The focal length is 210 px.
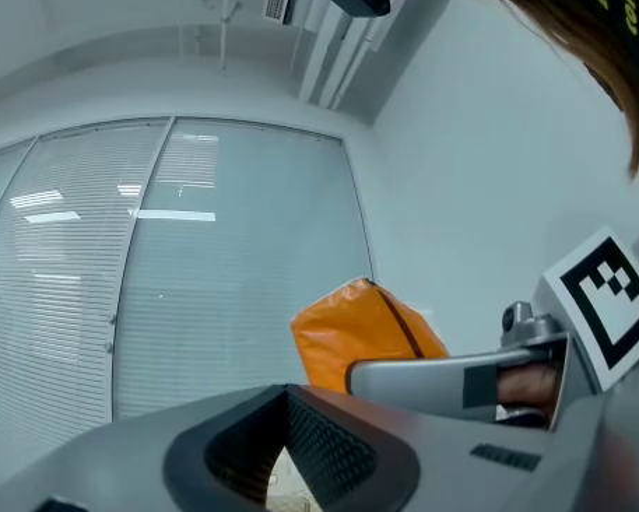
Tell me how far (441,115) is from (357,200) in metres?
0.672

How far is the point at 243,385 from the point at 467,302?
96.2cm

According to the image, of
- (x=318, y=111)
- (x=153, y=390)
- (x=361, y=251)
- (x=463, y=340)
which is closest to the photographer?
(x=153, y=390)

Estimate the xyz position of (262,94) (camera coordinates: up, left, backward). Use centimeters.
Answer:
(120.4, 37.3, -134.7)

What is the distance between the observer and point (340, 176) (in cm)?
123.8

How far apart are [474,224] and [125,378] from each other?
1508 mm

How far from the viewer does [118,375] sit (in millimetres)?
462

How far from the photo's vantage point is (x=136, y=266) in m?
0.639

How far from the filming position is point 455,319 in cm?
85.4

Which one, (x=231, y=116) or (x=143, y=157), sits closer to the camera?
(x=143, y=157)

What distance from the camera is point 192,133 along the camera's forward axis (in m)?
1.005

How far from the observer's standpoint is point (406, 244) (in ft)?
3.948

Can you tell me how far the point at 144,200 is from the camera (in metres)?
0.756

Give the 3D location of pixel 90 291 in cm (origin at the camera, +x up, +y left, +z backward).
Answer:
(-10.8, 88.2, -52.4)

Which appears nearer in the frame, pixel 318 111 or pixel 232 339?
pixel 232 339

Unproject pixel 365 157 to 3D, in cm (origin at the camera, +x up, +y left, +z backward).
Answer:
(67.4, -32.3, -141.3)

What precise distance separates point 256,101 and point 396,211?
119.7cm

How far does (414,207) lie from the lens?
1.183 metres

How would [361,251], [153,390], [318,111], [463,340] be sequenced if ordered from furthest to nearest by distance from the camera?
[318,111] > [361,251] > [463,340] > [153,390]

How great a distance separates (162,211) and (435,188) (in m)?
1.317

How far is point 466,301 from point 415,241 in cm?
43.0

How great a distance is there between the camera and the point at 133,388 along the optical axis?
1.541 ft
